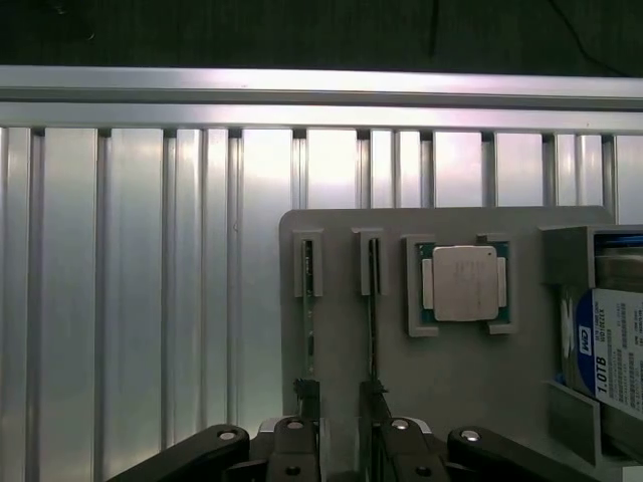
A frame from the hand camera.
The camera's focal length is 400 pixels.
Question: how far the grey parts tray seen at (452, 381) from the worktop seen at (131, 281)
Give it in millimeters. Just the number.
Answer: 203

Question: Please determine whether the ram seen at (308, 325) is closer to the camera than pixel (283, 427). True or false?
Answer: False

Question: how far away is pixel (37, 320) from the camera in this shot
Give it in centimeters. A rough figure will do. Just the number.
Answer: 23

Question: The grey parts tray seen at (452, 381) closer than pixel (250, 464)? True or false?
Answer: False

